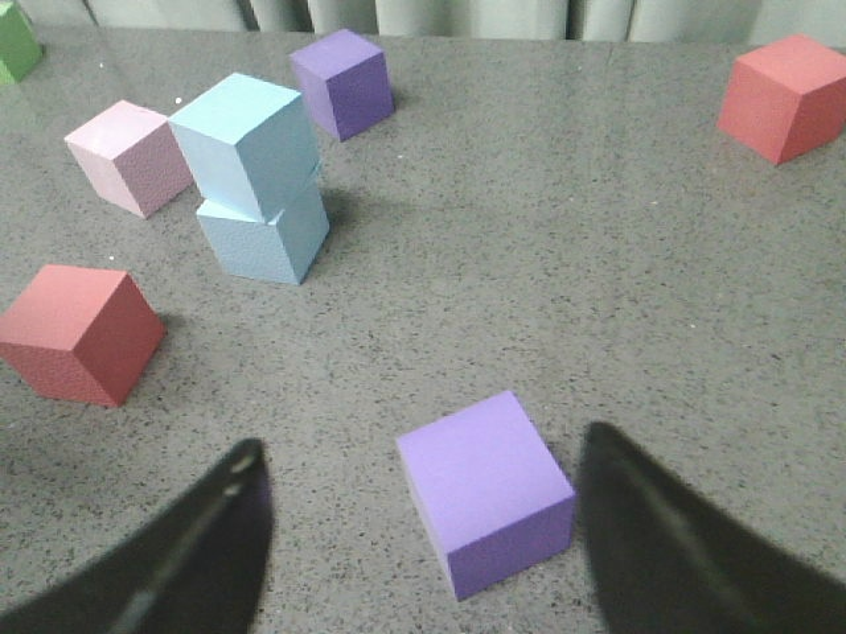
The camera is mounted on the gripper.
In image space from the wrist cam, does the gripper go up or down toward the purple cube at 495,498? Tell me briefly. Down.
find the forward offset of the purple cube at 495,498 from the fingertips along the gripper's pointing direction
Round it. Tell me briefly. About 13 cm along the axis.
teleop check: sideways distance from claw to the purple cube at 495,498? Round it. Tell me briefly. Just about 3 cm to the right.
